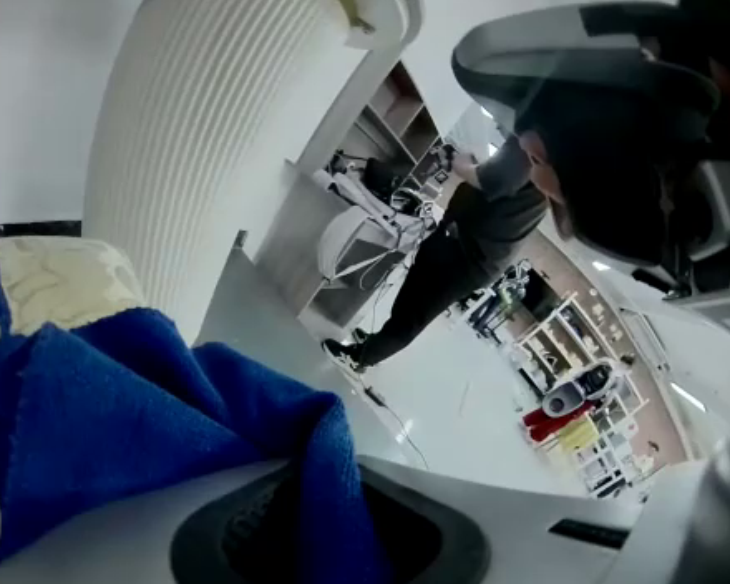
Give the depth of point [311, 121] relative to the camera. Answer in centimetres. Tell me briefly. -> 86.6 centimetres.
How far is point [528, 201] from me, looking through this camera? Answer in centimetres. Answer in a sentence. -> It's 85.8 centimetres away.
Of the two, point [549, 284] and point [143, 256], which one is farther back? Tell me briefly. -> Looks like point [549, 284].
Does point [516, 445] or point [287, 253] sit farther from the camera? Tell me briefly. -> Farther: point [516, 445]
How much is the distance from point [549, 284] to point [516, 445]? Answer in centimetres. Tell me briefly. -> Best guess: 319.6 centimetres.
Estimate how far from the lens point [472, 311] is. Answer in centimetres. Tell me briefly. -> Maybe 359.9 centimetres.
